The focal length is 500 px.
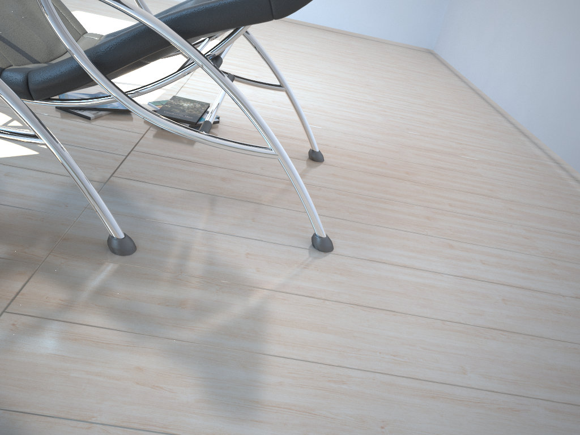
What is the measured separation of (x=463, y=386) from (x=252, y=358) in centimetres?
52

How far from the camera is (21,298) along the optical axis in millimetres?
1194

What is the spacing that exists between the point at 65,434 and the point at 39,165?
1.12 metres

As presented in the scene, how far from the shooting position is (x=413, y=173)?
2.43 meters

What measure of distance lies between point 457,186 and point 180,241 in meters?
1.45

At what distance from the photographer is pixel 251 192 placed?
1912 mm

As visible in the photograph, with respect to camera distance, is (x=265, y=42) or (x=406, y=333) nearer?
(x=406, y=333)

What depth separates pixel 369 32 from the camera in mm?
5939

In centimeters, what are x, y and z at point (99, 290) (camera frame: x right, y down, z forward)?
(-48, 18, 127)

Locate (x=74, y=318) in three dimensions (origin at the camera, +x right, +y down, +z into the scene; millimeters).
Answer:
(-505, 235, 1176)

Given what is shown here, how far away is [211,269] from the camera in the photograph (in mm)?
1443

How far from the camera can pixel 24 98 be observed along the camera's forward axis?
1488 mm

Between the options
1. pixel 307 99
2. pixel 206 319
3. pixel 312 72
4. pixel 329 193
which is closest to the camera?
pixel 206 319

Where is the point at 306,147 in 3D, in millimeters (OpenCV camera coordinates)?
(79, -341, 2446)

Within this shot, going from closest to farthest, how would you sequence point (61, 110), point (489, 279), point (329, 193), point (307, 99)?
1. point (489, 279)
2. point (329, 193)
3. point (61, 110)
4. point (307, 99)

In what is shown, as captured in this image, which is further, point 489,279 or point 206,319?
point 489,279

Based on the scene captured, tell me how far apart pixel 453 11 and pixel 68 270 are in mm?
5405

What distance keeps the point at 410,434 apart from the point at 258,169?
4.24ft

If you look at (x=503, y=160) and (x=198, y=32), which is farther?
(x=503, y=160)

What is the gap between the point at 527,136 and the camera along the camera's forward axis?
137 inches

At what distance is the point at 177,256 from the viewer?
146 cm

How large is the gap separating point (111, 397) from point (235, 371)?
27cm

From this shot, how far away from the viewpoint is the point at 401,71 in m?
4.67
